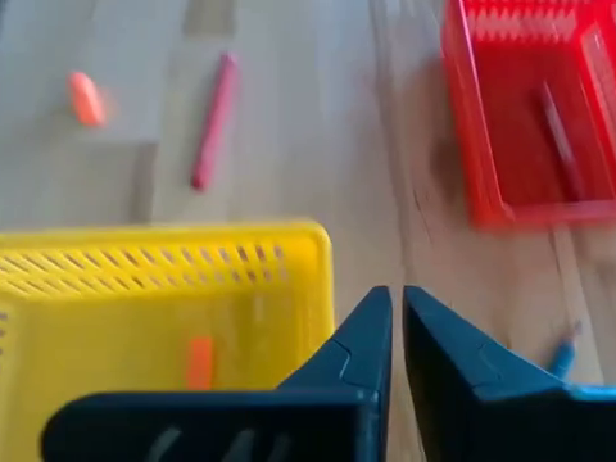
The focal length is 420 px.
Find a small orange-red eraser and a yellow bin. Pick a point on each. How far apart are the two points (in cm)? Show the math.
Small orange-red eraser: pixel (86, 96), depth: about 21.6 cm
Yellow bin: pixel (77, 308), depth: about 18.7 cm
Difference in the image plane: about 10.7 cm
Depth difference = 21.6 - 18.7 = 2.9 cm
Straight-line distance = sqrt(difference in the image plane^2 + depth difference^2) = sqrt(10.7^2 + 2.9^2) = 11.1 cm
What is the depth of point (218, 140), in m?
0.222
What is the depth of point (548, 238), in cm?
22.1
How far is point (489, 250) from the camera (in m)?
0.216
